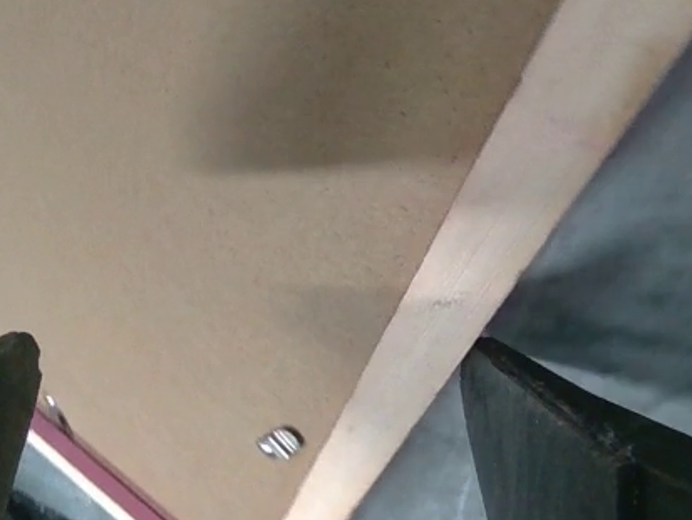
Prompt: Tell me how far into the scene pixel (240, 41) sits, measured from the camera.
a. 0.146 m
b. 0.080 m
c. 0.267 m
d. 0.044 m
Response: a

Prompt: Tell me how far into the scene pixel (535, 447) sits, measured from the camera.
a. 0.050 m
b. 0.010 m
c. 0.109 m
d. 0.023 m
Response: c

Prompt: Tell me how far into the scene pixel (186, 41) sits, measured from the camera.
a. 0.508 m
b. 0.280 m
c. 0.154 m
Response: c

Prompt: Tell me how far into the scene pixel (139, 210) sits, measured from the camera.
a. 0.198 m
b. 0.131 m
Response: a

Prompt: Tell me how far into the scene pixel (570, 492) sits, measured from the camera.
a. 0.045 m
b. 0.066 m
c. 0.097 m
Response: c

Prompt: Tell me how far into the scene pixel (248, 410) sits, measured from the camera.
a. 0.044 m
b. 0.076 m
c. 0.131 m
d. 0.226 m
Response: d

